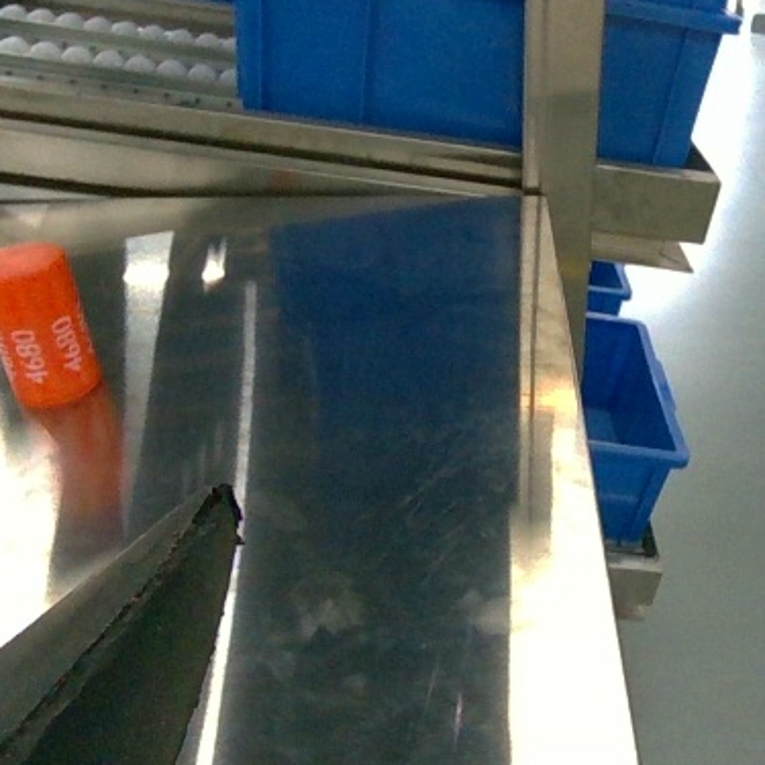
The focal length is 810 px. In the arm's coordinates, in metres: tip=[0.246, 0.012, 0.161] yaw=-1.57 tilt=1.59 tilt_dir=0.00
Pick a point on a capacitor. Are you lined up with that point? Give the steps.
Capacitor: at (35, 327)
Going straight down, the gripper lands: below the picture
Offset right in the picture ≈ -0.257 m
Offset up in the picture ≈ 0.300 m
Picture right, in the arm's axes = (cos(yaw), sin(yaw)) = (cos(-1.57), sin(-1.57)) = (0.001, -1.000)
Picture up, in the arm's axes = (-sin(yaw), cos(yaw)) = (1.000, 0.001)
Move = offset right × picture right + offset up × picture up = -0.257 × (0.001, -1.000) + 0.300 × (1.000, 0.001) = (0.300, 0.257) m
Target = tip + move = (0.246, 0.012) + (0.300, 0.257) = (0.546, 0.269) m
Length of the move = √(0.300² + 0.257²) = 0.395 m
Lined up (within 0.02 m)? 0.395 ≥ 0.02, so no
